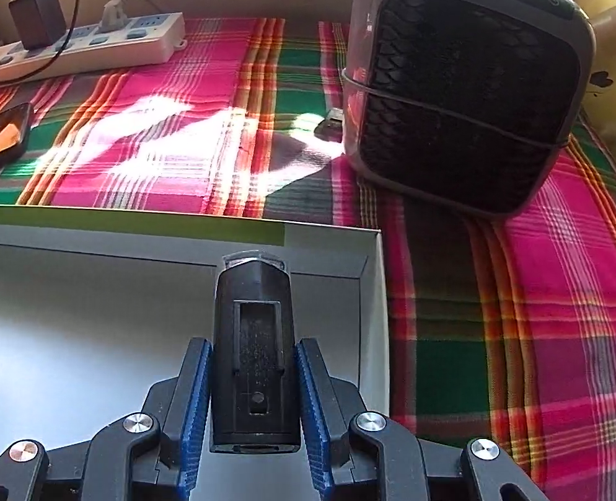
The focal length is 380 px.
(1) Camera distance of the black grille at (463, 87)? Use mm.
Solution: 146 millimeters
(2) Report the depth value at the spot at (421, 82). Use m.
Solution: 0.152 meters
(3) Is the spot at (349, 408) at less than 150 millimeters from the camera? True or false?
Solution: true
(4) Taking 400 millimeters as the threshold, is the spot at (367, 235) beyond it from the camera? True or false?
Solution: false
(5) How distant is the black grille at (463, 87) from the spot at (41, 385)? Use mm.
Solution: 226 millimeters
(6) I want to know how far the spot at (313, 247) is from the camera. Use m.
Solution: 0.157 meters
